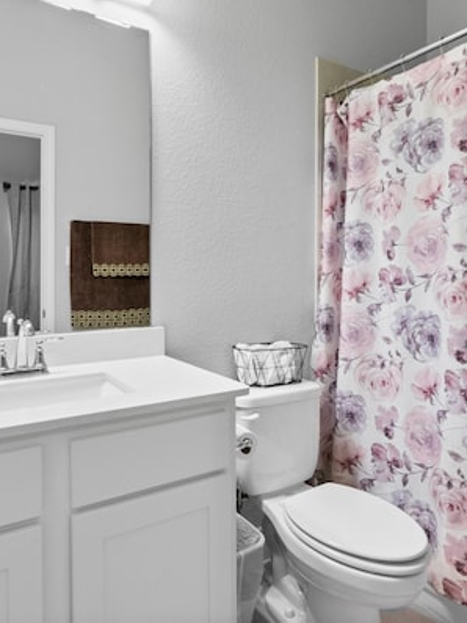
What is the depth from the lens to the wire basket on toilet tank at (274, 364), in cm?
171.9
